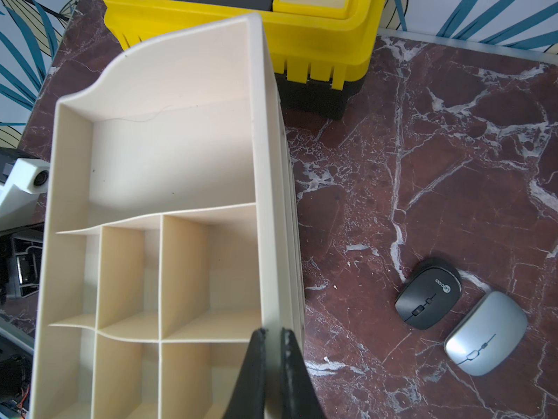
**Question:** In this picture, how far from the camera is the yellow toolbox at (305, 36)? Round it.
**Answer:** 25 centimeters

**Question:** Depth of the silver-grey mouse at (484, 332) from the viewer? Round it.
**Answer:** 31 centimeters

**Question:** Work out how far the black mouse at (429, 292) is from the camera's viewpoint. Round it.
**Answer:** 32 centimeters

